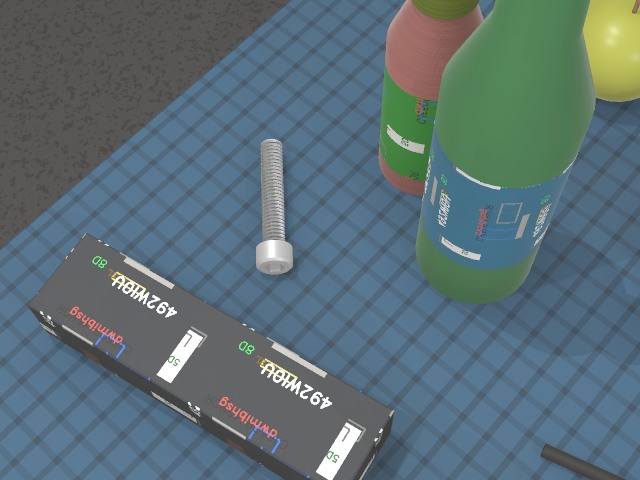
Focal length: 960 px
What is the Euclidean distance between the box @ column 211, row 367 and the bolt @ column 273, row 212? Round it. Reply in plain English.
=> About 10 centimeters apart.
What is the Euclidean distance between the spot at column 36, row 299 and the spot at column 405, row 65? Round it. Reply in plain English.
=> About 20 centimeters apart.
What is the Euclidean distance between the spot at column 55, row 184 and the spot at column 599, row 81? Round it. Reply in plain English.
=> About 90 centimeters apart.
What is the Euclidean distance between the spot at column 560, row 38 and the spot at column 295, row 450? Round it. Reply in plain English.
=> About 20 centimeters apart.
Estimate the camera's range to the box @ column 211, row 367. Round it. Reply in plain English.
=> Approximately 43 centimeters.
